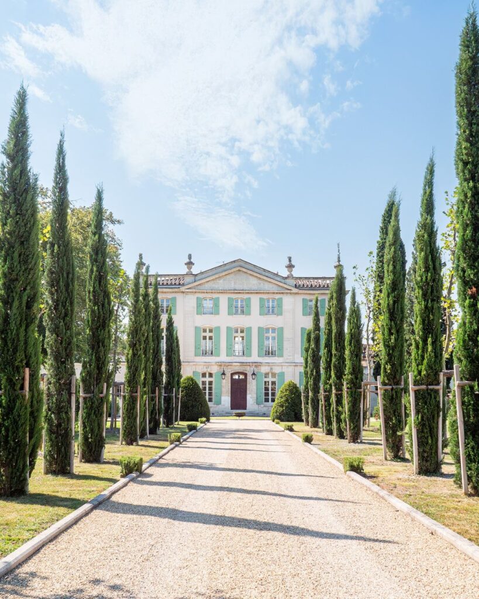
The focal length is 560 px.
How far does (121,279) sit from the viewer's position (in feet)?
81.3

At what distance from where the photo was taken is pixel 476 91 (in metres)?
9.11

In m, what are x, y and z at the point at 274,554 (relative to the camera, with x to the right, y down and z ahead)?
(0.34, 2.48, 5.43)

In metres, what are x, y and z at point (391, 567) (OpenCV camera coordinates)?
(1.38, 2.42, 5.05)

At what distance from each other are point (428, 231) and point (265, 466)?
5.95m

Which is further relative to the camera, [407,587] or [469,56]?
[469,56]

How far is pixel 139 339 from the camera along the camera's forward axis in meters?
17.1

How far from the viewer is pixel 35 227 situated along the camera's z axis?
894 centimetres

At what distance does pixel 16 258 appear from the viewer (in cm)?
852

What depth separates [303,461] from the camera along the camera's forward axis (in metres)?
12.9

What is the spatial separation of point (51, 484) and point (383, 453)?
7495 mm

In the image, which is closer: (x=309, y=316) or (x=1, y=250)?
(x=1, y=250)

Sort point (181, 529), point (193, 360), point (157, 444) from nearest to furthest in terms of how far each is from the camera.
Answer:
point (181, 529) → point (157, 444) → point (193, 360)

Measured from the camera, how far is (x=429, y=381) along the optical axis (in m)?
10.5

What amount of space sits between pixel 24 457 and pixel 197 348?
32.2 meters

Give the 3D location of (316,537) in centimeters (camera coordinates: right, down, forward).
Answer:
(84, 259, 606)

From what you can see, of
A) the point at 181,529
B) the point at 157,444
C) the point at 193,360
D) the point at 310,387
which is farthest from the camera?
the point at 193,360

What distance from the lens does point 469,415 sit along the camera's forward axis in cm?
842

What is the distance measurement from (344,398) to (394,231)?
6.58 metres

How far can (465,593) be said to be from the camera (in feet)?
14.5

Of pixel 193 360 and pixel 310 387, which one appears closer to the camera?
pixel 310 387

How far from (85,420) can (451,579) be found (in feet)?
28.9

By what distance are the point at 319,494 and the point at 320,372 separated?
18.0 m
